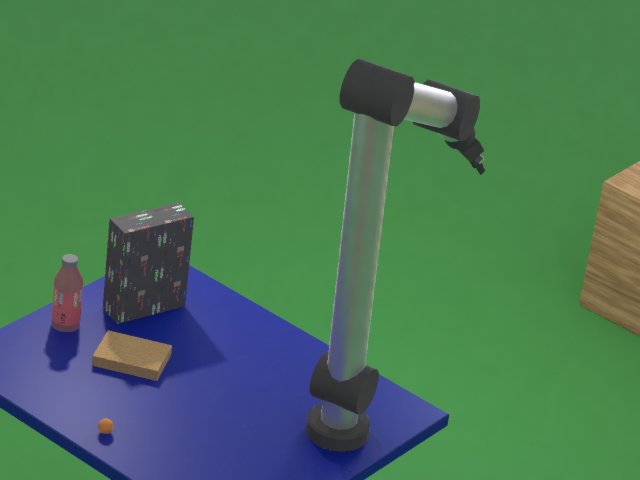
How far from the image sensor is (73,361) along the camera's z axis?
183.03 inches

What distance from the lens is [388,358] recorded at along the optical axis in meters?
5.972

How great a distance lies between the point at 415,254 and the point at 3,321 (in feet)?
3.702

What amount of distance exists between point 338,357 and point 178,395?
357 mm

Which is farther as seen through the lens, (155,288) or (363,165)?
(155,288)

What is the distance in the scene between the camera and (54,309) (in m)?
4.714

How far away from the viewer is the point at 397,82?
408.0 cm

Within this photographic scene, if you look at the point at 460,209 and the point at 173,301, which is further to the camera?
the point at 460,209

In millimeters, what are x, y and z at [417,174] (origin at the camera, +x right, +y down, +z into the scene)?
(268, -180, 6744)

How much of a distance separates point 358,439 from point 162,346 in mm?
446

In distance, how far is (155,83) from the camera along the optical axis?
701.7cm

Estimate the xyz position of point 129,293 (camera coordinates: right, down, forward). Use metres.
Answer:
(-0.369, 0.104, 4.747)

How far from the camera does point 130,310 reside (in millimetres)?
4772

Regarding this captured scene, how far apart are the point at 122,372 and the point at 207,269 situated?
1597 millimetres

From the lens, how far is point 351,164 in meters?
4.195

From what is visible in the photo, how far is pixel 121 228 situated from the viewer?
4.675 m

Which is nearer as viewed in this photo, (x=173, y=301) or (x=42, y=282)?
(x=173, y=301)
